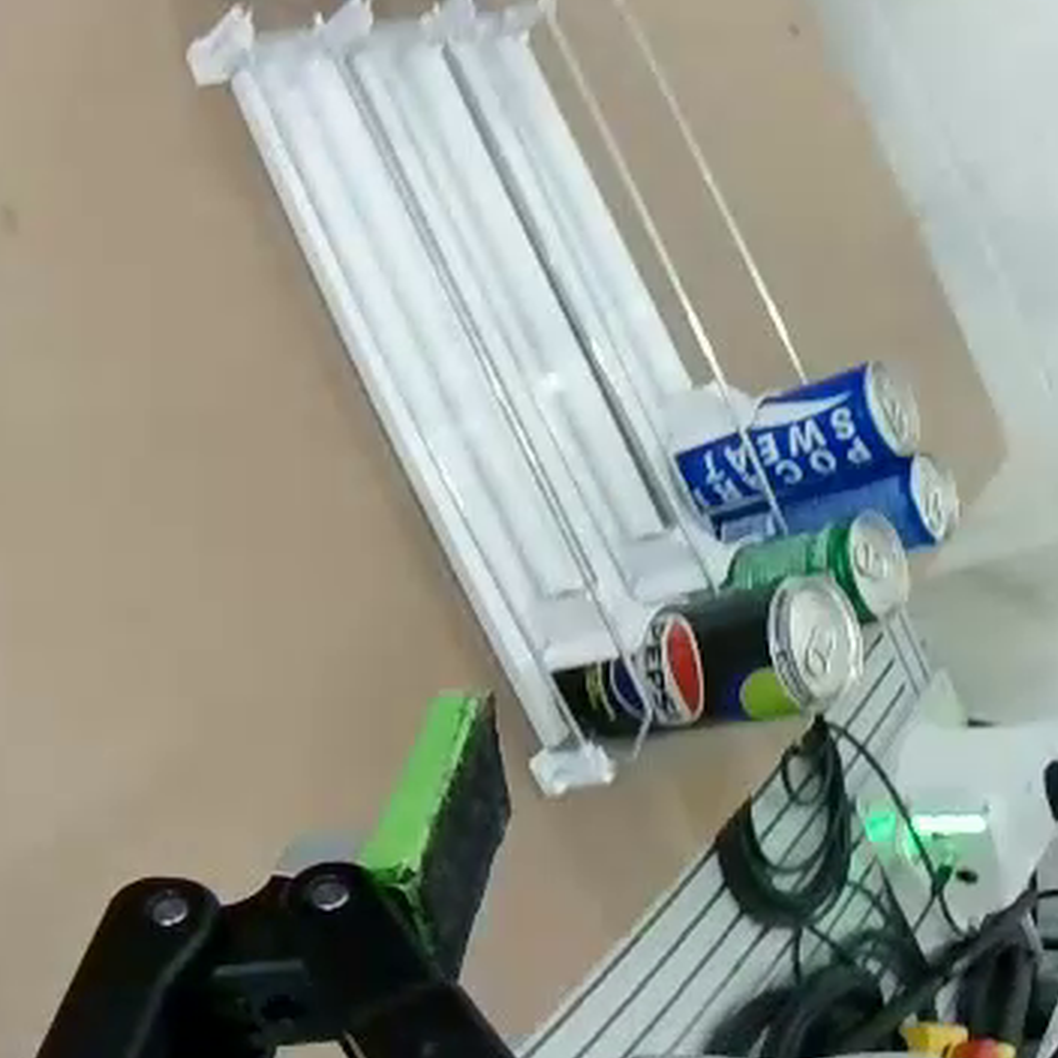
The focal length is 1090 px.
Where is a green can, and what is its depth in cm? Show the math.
Pixel: (861, 554)
Opposite edges: (764, 539), (910, 577)
Span in pixels = sqrt((910 - 764)^2 + (577 - 539)^2) = 151 px
Physical span ≈ 7.1 cm
Depth = focal length * physical span / span in pixels = 1090 * 7.1 / 151 = 51.3 cm
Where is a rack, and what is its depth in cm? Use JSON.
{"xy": [521, 368], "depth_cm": 54.6}
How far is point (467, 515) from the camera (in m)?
0.488
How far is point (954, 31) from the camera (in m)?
1.802
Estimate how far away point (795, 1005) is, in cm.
73.2
